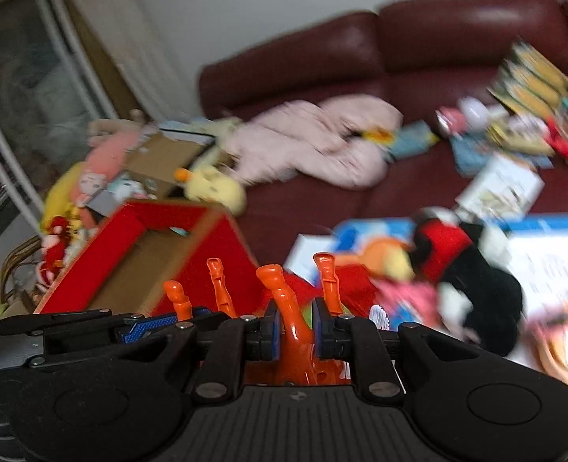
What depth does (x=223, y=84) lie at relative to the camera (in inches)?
48.21

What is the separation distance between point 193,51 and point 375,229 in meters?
1.49

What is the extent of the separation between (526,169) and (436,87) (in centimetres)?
43.5

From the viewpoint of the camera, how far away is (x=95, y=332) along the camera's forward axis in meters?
0.15

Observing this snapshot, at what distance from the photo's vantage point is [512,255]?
362 millimetres

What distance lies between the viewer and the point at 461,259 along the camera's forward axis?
11.54 inches

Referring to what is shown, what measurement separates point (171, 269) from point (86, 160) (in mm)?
1194

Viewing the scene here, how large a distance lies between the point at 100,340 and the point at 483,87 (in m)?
1.00

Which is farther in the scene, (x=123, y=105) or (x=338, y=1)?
(x=123, y=105)

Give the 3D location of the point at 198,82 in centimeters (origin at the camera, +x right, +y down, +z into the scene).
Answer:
(-43.3, -74.0, 130.8)

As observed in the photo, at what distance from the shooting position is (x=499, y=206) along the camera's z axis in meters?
0.46

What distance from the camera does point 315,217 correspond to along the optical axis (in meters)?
0.70

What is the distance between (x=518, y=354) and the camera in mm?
260

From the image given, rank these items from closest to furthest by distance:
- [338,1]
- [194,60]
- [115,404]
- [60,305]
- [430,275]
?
[115,404]
[430,275]
[60,305]
[338,1]
[194,60]

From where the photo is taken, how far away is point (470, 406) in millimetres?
44

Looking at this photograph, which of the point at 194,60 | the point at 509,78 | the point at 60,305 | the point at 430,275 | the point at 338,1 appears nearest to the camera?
the point at 430,275

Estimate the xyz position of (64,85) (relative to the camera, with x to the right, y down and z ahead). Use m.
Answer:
(-1.327, -0.866, 1.245)

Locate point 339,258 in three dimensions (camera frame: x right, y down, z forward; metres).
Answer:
(0.088, 0.043, 0.462)

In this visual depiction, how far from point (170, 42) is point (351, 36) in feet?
3.78

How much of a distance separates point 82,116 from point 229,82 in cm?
103.8

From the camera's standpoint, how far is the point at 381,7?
0.79 meters

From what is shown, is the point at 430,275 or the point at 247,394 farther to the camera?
the point at 430,275

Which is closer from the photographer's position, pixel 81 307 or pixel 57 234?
pixel 81 307
